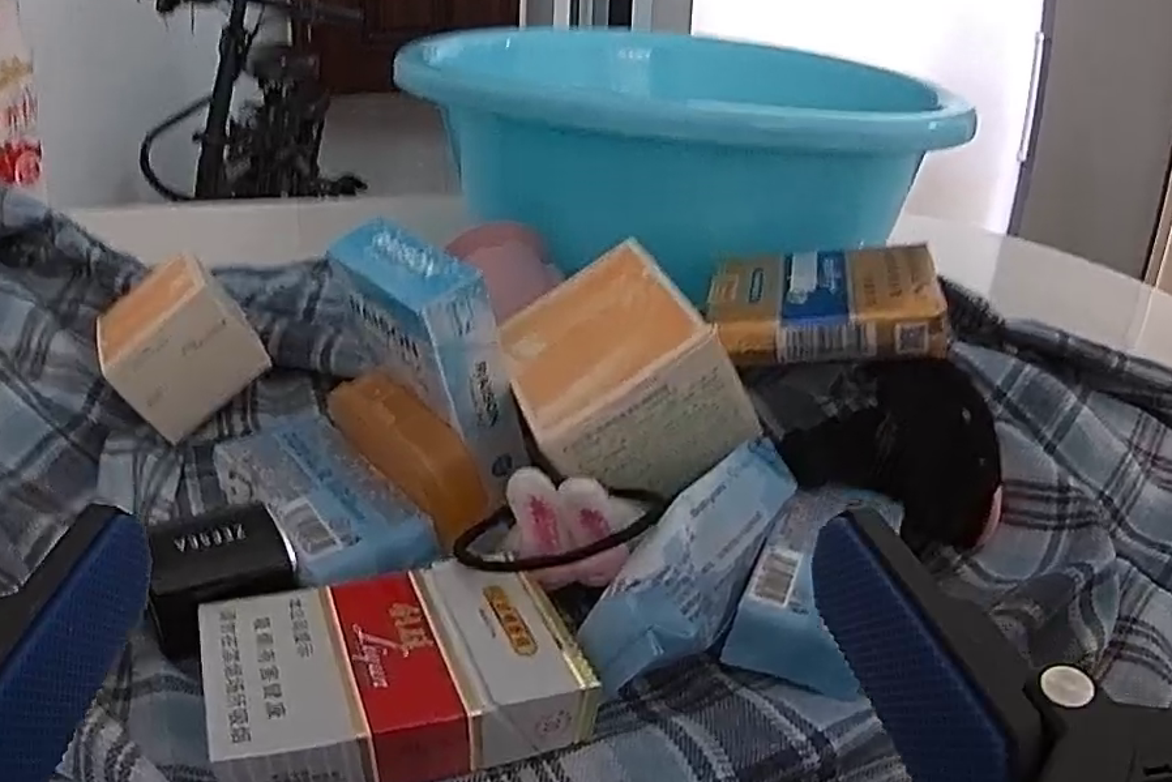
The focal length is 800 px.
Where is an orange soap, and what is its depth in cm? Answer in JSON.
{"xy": [409, 448], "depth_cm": 23.4}
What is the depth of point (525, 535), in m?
0.213
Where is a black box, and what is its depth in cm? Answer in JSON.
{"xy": [217, 551], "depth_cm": 19.7}
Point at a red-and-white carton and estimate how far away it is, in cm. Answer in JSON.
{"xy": [398, 683], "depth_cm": 16.3}
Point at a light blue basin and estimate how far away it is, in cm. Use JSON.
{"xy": [676, 141], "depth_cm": 29.2}
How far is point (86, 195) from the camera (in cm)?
152.9
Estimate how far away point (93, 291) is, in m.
0.352
